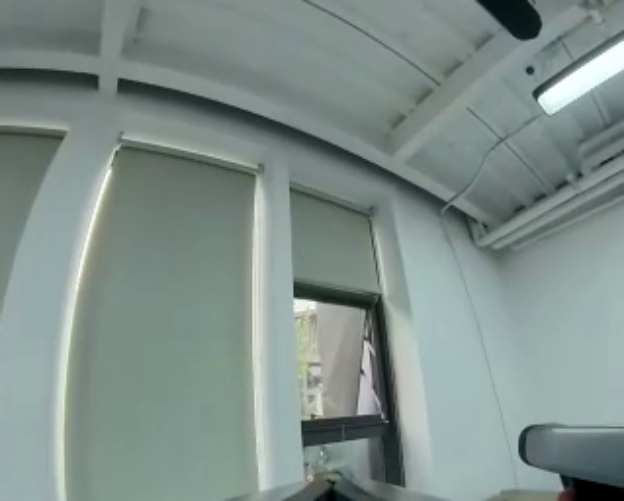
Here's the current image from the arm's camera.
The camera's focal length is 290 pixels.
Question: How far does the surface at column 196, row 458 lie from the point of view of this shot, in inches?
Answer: 33.9 inches.

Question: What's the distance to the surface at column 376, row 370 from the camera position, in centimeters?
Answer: 157.1 centimeters.

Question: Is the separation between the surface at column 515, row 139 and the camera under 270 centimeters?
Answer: Yes.

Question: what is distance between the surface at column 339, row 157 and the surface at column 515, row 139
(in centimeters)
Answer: 124.4 centimeters.

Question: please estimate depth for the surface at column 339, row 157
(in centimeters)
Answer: 187.4 centimeters.

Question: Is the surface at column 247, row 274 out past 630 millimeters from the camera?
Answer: Yes.

